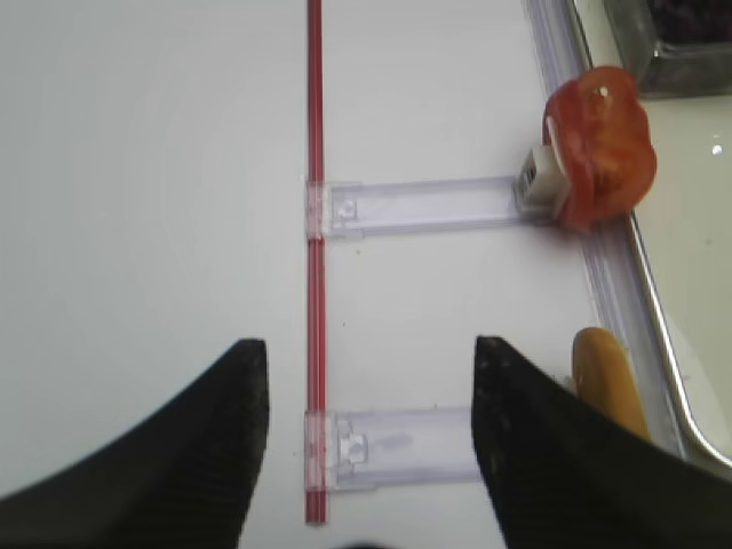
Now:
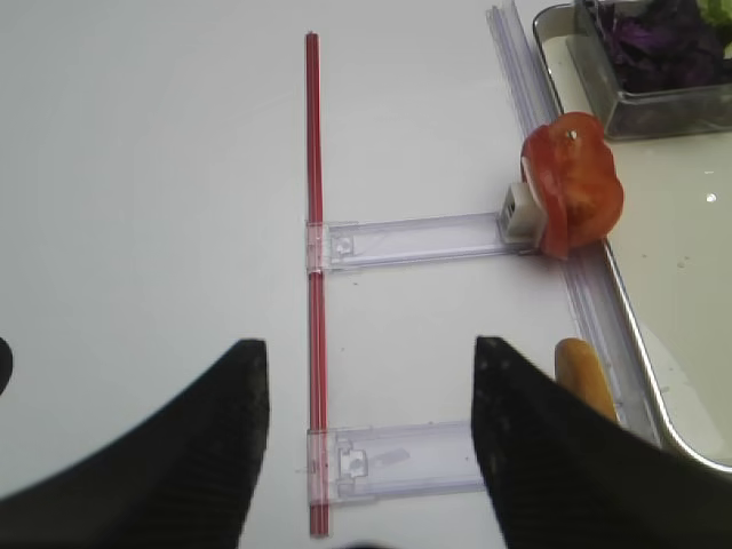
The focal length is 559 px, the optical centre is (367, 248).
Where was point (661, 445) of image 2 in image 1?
[679, 437]
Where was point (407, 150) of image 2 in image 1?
[416, 103]
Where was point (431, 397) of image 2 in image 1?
[437, 379]
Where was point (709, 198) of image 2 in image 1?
out of view
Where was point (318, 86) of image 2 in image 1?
[318, 25]
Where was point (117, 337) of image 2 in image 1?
[98, 306]
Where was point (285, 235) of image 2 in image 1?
[281, 196]
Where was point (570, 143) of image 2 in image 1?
[599, 102]
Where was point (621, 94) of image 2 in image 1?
[659, 46]
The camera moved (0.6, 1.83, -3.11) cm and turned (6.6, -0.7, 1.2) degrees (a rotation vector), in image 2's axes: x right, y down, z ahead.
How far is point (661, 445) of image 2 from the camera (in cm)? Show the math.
Same point in image 1: (679, 437)
Lens distortion: small
With the camera's turn undone = (679, 437) rotated by (-6.6, 0.7, -1.2) degrees = (708, 507)
Shift in y = 507 - 445 = 62 px
Pixels from centre = 507 - 248 = 259 px
Depth = (focal length * move down - pixels from centre * move ahead) / shift = (559 * 1.83 - 259 * (-3.11)) / 62 = (1022.97 - (-805.49)) / 62 = 1828.46 / 62 = 29.5 cm
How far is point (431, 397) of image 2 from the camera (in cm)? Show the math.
Same point in image 1: (437, 379)
Lens distortion: small
With the camera's turn undone = (437, 379) rotated by (-6.6, 0.7, -1.2) degrees = (450, 448)
Shift in y = 448 - 397 = 51 px
Pixels from centre = 448 - 248 = 200 px
Depth = (focal length * move down - pixels from centre * move ahead) / shift = (559 * 1.83 - 200 * (-3.11)) / 51 = (1022.97 - (-622)) / 51 = 1644.97 / 51 = 32.3 cm
